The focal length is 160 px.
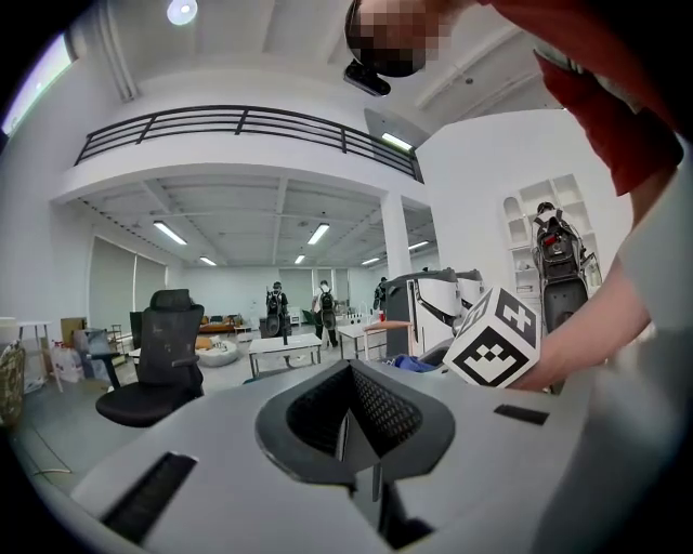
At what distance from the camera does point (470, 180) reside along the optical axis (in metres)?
1.98
